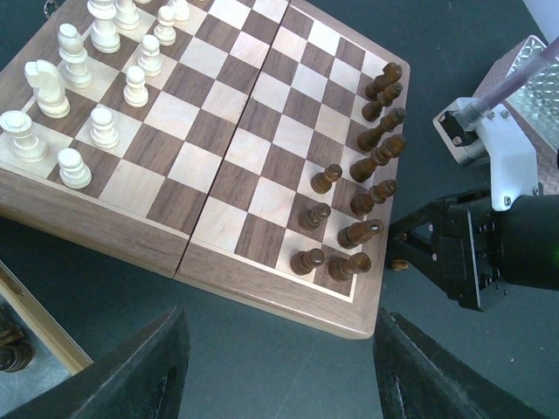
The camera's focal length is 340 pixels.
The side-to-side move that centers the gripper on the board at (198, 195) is 0.06 meters to the left.
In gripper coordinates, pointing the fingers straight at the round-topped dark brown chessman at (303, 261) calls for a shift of 0.01 meters to the right and 0.06 meters down.
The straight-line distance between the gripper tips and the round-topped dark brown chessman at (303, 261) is 0.13 meters.
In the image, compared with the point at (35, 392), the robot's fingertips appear higher.
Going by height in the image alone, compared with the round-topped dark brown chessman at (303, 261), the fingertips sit lower.
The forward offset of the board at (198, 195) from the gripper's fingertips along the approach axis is 0.14 meters.
